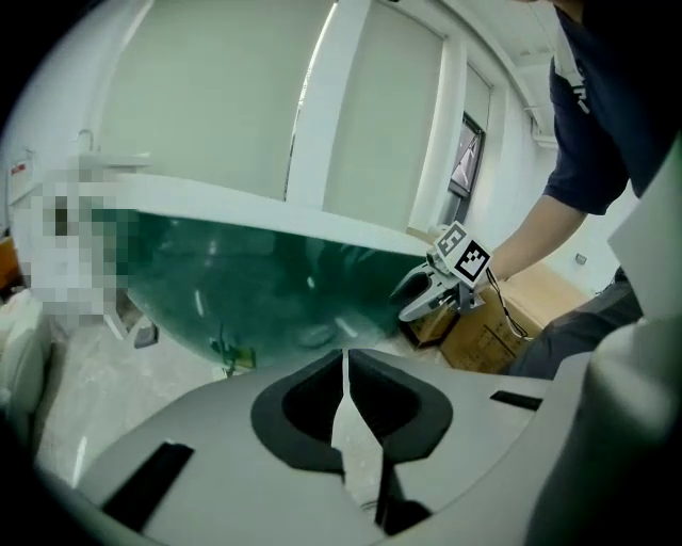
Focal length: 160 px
the surface at (457,321) to the surface at (436,339) dist (m):
0.158
depth at the surface at (436,339) (m):
0.777
lens-to-surface at (457,321) distance (m):
0.700
